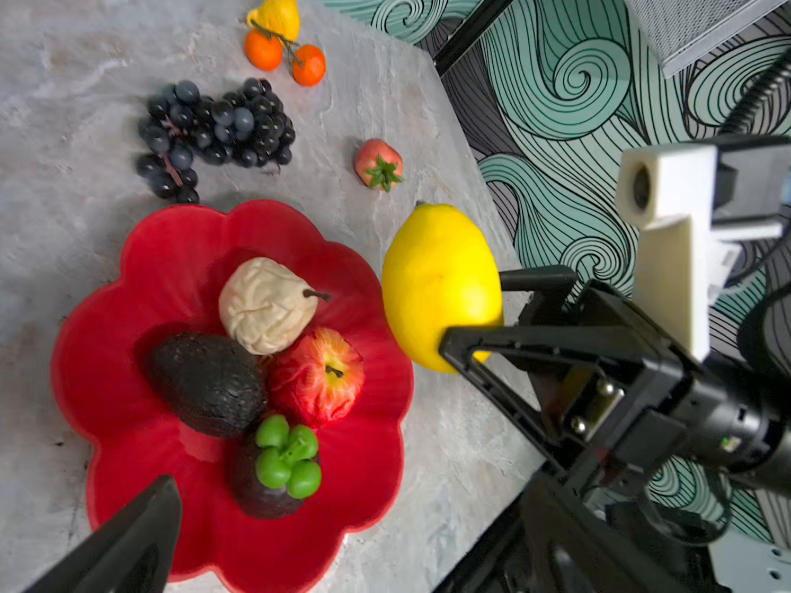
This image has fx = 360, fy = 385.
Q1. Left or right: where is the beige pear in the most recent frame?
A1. left

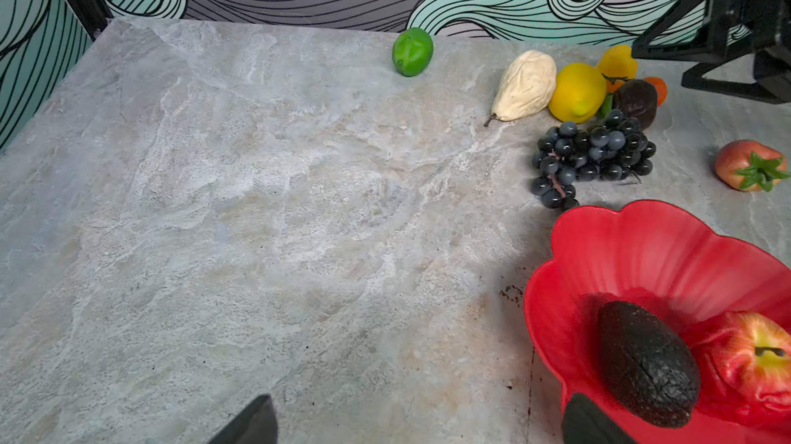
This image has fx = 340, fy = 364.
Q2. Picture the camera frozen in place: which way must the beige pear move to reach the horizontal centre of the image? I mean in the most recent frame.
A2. left

